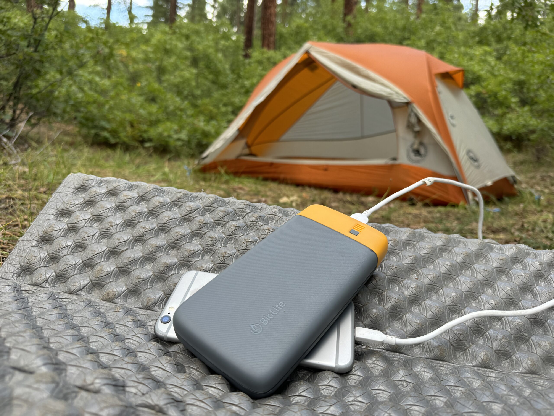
Of the pair the white smartphone and the surface at (398, 327), the one farther out is the surface at (398, 327).
Of the surface at (166, 217) and the surface at (309, 337), the shallower in depth is the surface at (309, 337).
The camera depth at the surface at (338, 273) is 298 mm.
The 3D distance between the white smartphone seen at (318, 355) and the surface at (166, 217) comes to 195 mm.
